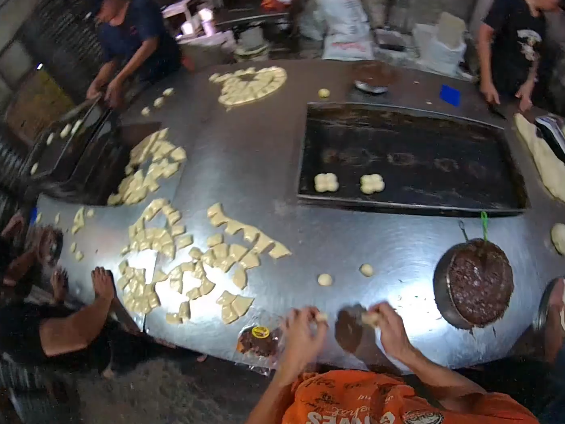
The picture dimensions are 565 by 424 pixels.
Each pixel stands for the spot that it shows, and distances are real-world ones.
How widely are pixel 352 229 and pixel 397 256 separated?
5.78 inches

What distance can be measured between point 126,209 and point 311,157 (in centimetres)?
69.2

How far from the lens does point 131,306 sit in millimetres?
634

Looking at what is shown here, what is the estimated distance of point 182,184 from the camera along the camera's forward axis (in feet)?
2.61

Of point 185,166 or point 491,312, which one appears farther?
point 185,166

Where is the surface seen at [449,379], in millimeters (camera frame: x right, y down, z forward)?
(309, 323, 308)

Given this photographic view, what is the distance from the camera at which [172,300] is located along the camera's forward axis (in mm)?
628

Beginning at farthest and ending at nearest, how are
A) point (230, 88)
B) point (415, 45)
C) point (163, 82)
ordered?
point (415, 45) → point (163, 82) → point (230, 88)

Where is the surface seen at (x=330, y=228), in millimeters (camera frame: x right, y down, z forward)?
(131, 46, 669)

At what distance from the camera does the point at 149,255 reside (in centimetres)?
70.8

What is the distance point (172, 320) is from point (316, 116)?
0.78 m

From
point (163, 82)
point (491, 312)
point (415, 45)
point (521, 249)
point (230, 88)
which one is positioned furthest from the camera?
point (415, 45)

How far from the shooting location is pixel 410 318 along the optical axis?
0.54 meters

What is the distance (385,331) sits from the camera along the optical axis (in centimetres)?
39.7

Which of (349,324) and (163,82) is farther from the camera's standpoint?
(163,82)

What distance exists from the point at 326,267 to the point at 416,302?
26.5cm

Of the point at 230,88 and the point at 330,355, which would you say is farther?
the point at 230,88

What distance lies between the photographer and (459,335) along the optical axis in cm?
47.9

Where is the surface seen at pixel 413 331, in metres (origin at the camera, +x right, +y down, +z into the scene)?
(0.333, 0.312, 0.524)

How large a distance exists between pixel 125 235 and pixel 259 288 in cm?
52.6

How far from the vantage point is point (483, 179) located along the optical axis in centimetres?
60.8

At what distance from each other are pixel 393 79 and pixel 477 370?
1118 mm

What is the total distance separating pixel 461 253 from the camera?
53.2 cm
